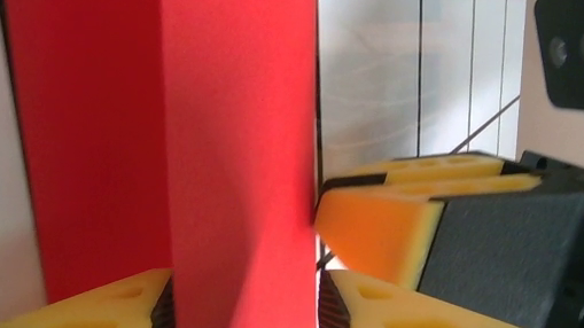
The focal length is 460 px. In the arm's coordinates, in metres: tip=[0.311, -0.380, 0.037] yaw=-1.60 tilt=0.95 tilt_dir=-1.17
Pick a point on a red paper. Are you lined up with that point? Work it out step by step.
Red paper: at (110, 76)
Where the gripper would land if lowered vertically: (224, 278)
Error right in the picture ≈ -0.021 m
Error up in the picture ≈ 0.044 m
Picture right, in the arm's axes = (cos(yaw), sin(yaw)) = (cos(-1.60), sin(-1.60)) = (-0.029, -1.000)
Picture up, in the arm's axes = (-sin(yaw), cos(yaw)) = (1.000, -0.029)
Move = error right × picture right + error up × picture up = -0.021 × (-0.029, -1.000) + 0.044 × (1.000, -0.029) = (0.045, 0.020) m
New position = tip + move = (0.311, -0.380) + (0.045, 0.020) = (0.356, -0.360) m
Length of the move = √(0.045² + 0.020²) = 0.049 m
Lined up (within 0.02 m)? 0.049 ≥ 0.02, so no
